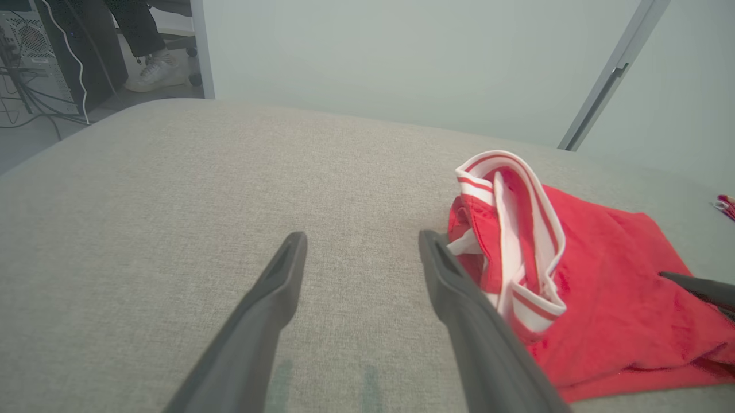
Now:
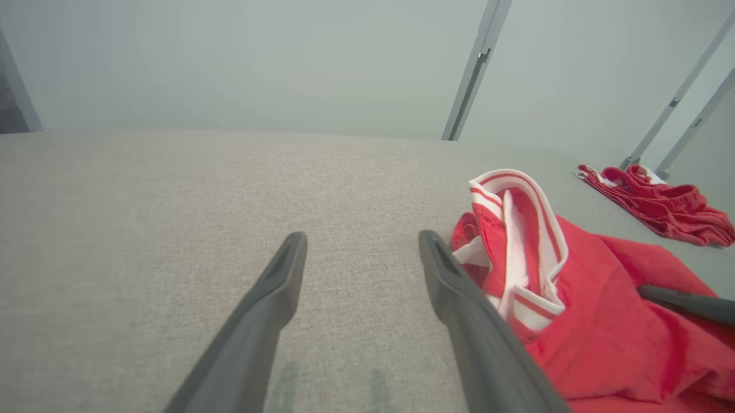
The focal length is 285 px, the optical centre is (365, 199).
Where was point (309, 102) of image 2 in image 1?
[429, 100]
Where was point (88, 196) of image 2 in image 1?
[294, 148]
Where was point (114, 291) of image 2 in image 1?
[328, 210]
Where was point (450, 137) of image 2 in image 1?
[567, 148]
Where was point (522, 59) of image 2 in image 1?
[665, 77]
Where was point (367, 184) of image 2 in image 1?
hidden
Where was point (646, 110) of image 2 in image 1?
out of view
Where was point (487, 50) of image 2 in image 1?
[624, 65]
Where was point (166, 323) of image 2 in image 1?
[365, 237]
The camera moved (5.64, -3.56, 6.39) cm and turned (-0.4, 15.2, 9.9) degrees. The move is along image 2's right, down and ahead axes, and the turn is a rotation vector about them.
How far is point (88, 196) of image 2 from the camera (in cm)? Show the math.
Match in image 1: (294, 148)
Lens distortion: too large to triangulate
Depth ≈ 22.4 cm
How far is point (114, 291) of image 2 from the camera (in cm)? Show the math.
Match in image 1: (328, 210)
Lens distortion: too large to triangulate
Depth ≈ 16.3 cm
